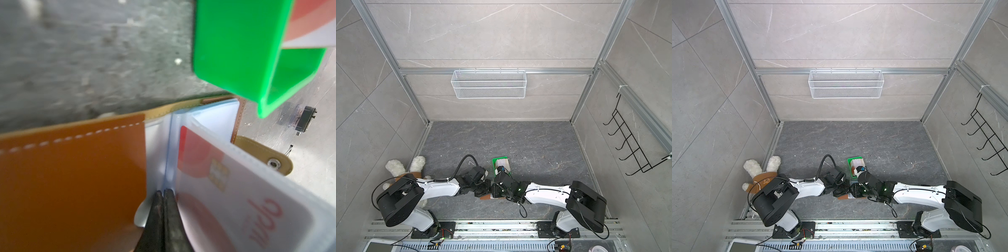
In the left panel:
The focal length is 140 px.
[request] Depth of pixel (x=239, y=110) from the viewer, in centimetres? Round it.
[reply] 12 cm
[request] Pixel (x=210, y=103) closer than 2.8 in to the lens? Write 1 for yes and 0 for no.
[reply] 0
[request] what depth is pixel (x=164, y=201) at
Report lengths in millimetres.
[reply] 83 mm
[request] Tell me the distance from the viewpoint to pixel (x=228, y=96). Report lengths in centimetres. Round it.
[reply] 11 cm
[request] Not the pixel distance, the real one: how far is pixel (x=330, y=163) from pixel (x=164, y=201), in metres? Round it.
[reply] 0.67 m
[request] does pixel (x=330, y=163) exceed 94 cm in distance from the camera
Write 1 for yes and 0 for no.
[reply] 0
